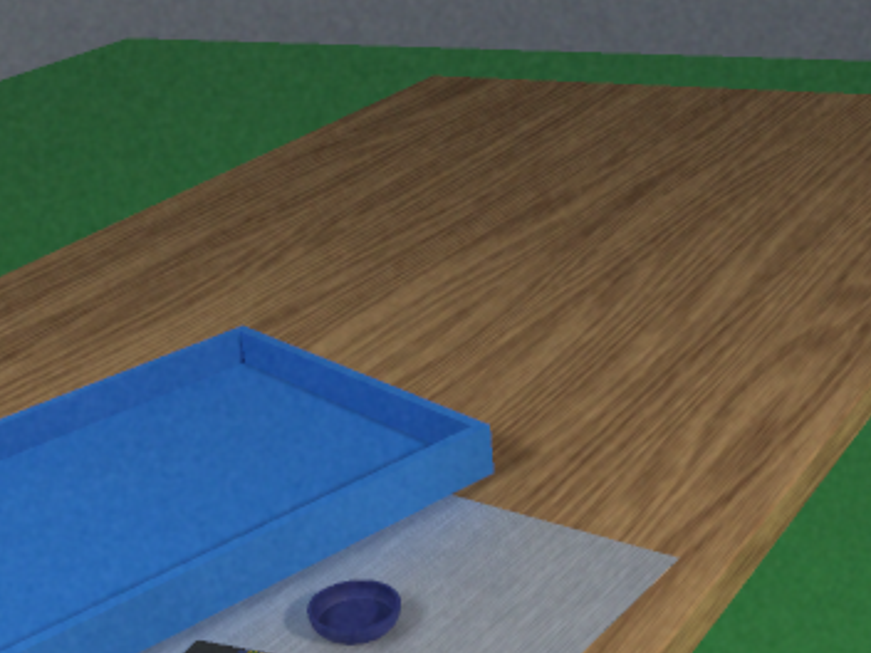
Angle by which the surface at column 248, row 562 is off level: 90°
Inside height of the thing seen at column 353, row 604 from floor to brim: 1.0 centimeters
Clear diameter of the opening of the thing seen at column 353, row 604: 4.8 centimeters
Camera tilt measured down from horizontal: 22°
